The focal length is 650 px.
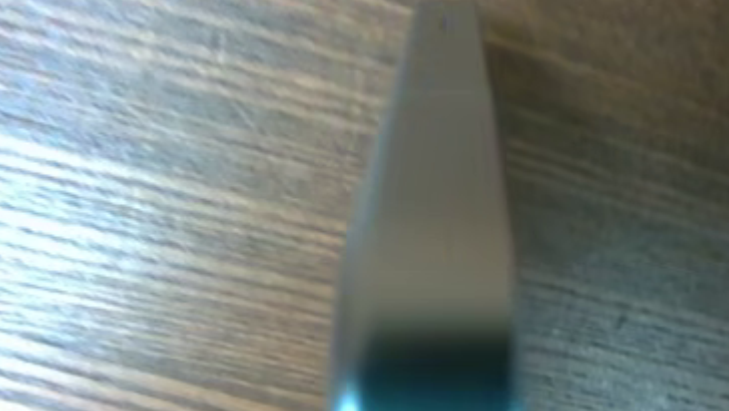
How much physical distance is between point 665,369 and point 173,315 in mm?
89

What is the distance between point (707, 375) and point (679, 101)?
53mm

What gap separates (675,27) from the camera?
9.0 cm

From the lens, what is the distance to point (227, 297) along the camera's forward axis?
113 mm

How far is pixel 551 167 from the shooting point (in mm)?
100

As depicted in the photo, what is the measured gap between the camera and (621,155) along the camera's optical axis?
98mm

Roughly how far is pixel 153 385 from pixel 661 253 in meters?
0.093

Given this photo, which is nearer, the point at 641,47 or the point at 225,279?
the point at 641,47

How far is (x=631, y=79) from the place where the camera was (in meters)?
0.093

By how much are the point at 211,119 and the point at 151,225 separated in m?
0.021

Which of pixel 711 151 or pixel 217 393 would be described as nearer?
pixel 711 151

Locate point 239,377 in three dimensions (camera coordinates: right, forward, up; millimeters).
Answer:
(-22, 120, -31)

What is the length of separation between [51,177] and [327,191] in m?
0.043

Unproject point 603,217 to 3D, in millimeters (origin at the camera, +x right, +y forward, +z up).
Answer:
(39, 102, -2)

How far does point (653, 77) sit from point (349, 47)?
0.045 metres

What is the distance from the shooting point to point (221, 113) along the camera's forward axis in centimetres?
10.1

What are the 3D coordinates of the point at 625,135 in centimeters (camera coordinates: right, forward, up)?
(4.0, 9.7, 1.1)

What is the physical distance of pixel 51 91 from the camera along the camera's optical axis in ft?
0.334

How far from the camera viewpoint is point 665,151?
0.097 meters

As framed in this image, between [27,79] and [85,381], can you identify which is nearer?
[27,79]

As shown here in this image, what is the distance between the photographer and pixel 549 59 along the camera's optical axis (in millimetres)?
93
